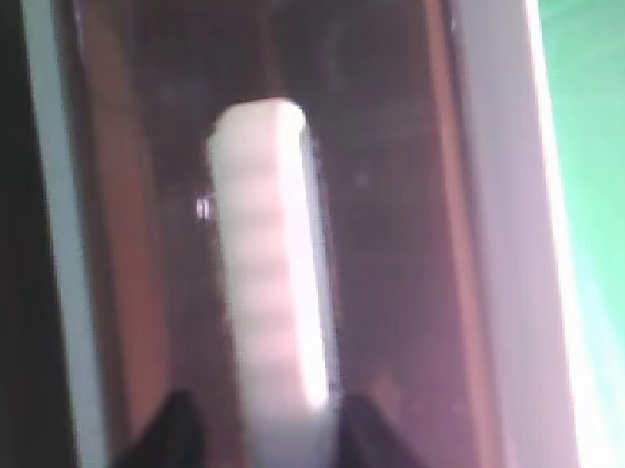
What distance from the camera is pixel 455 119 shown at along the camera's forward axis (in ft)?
0.452

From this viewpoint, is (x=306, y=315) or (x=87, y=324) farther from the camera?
(x=87, y=324)

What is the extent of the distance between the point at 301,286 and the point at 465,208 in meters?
0.050

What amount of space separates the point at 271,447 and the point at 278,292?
0.071 feet

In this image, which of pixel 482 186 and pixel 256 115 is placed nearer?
pixel 256 115

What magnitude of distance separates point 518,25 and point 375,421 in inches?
3.06

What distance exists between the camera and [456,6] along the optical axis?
5.37 inches

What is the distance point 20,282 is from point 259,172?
0.271ft

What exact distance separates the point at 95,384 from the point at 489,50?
0.104 m

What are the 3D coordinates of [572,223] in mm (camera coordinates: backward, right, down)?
(-347, 124, -5)

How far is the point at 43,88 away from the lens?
0.149 m

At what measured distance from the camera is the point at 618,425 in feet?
1.134

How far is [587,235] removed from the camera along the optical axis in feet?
1.135

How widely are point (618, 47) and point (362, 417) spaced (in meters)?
0.298

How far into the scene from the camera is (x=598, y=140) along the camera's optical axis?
13.57 inches

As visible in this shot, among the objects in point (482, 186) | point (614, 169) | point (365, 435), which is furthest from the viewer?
point (614, 169)

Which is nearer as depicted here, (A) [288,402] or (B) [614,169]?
(A) [288,402]

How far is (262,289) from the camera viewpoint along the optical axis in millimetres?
101

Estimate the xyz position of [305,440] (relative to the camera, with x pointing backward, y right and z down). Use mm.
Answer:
(-98, -1, 29)

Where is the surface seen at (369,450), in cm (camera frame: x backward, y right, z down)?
(-9.5, 0.8, 2.9)

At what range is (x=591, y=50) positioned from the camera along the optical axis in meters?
0.345

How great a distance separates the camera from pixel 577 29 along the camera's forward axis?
1.135 ft

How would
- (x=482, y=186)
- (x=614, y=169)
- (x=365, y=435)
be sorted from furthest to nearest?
(x=614, y=169)
(x=482, y=186)
(x=365, y=435)
